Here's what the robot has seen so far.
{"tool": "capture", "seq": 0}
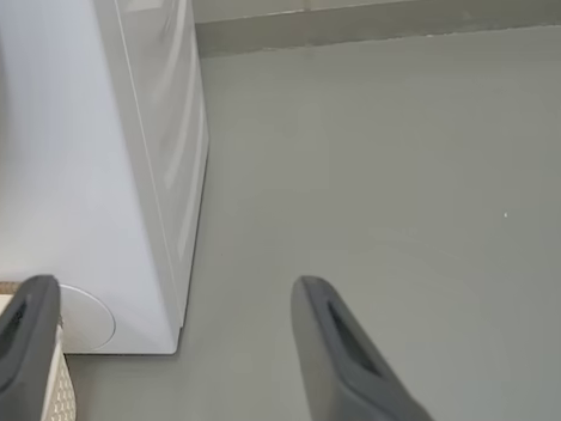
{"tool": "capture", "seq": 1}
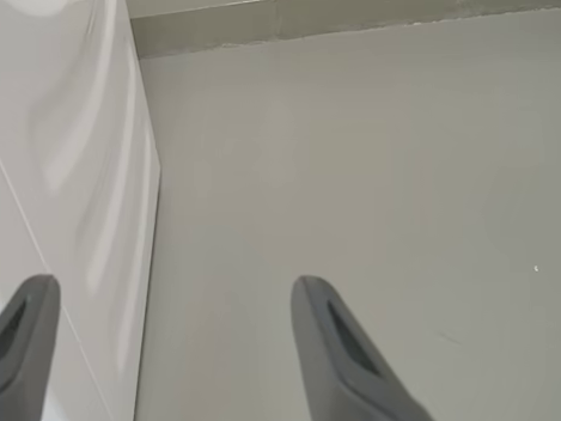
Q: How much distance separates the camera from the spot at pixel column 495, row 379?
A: 55.5cm
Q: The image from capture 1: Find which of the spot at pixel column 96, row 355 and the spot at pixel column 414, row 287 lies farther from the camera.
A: the spot at pixel column 414, row 287
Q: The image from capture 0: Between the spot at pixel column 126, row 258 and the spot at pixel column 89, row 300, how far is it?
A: 7.6cm
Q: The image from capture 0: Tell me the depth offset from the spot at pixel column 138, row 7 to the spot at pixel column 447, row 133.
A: 47.9cm
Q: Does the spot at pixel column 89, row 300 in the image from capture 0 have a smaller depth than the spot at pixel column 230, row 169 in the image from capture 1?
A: yep
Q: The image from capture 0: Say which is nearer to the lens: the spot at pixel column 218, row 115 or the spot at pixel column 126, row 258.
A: the spot at pixel column 126, row 258
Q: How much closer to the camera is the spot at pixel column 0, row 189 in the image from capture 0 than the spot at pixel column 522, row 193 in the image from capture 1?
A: 26.7cm
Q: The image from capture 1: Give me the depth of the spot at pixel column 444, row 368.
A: 56.5cm
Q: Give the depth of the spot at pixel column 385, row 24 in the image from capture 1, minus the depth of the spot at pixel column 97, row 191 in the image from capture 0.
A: 61.1cm
